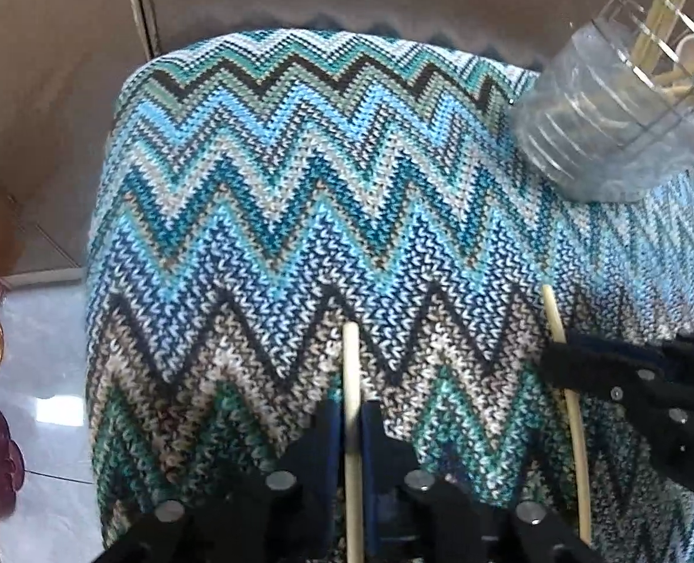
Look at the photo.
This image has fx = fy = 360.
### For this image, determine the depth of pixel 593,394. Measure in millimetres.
approximately 109 millimetres

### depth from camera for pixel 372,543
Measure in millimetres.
approximately 65 millimetres

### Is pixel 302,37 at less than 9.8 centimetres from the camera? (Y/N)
N

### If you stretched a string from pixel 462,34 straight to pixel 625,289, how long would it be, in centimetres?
approximately 21.6 centimetres

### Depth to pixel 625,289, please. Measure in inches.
approximately 6.5 inches

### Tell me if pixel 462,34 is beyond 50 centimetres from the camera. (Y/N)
N

